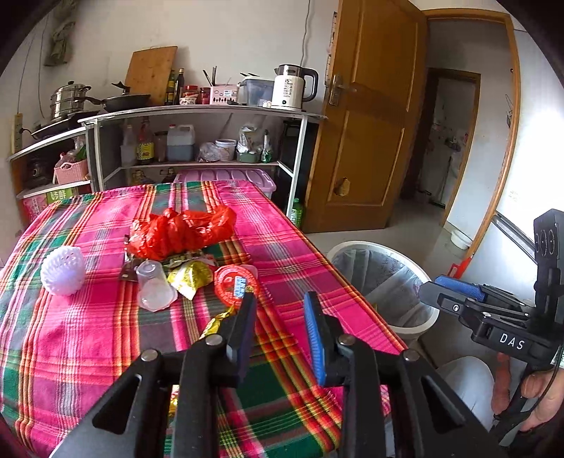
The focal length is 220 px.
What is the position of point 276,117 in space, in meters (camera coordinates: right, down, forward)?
(-0.013, -0.808, 1.238)

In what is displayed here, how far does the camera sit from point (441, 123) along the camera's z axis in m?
2.192

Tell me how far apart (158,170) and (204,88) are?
0.566 metres

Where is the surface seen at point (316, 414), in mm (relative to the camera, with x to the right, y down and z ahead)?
(29, 132, 126)

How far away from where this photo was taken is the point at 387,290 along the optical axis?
17.34 inches

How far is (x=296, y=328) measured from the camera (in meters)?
0.202

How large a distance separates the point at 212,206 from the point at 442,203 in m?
3.800

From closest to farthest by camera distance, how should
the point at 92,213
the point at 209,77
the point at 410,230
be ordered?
1. the point at 92,213
2. the point at 209,77
3. the point at 410,230

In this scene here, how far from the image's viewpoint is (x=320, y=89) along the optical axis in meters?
1.043

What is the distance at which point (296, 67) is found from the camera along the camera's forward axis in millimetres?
745

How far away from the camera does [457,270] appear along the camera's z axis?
0.877m

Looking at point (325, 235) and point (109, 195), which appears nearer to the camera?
point (109, 195)

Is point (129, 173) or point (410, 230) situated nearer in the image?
point (129, 173)

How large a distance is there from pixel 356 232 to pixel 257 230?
130.0 cm

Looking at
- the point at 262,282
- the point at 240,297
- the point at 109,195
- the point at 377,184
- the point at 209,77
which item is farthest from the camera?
the point at 377,184

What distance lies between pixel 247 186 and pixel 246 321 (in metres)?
0.464

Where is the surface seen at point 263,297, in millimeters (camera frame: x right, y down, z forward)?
(-17, 60, 231)

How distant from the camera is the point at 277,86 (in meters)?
0.809

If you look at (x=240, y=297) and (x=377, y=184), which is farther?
(x=377, y=184)

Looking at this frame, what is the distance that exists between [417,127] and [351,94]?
650 millimetres

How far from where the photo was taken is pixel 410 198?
2602 mm

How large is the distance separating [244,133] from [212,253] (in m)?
0.977

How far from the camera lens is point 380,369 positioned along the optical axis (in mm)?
63
